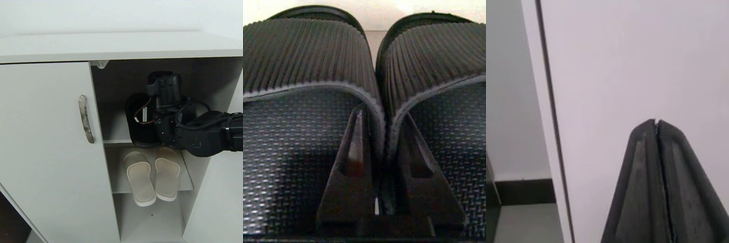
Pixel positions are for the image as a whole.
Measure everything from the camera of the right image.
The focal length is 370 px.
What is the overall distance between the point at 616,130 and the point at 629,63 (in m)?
0.070

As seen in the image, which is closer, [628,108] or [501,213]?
[628,108]

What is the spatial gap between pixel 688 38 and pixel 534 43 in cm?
11.8

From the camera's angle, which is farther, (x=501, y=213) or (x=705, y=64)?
(x=501, y=213)

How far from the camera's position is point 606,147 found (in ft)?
1.188

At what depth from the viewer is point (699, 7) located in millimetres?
281

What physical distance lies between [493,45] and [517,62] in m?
0.042

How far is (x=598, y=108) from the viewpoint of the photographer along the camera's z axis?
33.3 centimetres

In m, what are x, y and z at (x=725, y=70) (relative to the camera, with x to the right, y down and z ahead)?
(0.099, -0.043, 0.316)

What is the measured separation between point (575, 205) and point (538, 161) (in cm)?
35.0

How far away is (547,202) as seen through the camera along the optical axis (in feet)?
2.654

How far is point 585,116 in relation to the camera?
1.105 feet

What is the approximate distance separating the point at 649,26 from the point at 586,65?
5.9 centimetres

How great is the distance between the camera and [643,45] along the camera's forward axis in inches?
11.72

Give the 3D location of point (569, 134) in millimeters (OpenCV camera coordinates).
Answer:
(-35, 12, 349)

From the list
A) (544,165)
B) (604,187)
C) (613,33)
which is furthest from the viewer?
(544,165)

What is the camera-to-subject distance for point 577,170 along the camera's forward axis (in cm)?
37.8

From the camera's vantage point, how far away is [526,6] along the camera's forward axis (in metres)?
0.274

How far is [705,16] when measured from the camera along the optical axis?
0.286 meters

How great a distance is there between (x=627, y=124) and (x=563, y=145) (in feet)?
0.208

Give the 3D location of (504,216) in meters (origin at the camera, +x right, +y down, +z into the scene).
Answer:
(-0.216, 0.200, 0.786)

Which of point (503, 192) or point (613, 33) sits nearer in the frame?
point (613, 33)

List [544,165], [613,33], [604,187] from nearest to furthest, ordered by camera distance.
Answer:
[613,33]
[604,187]
[544,165]
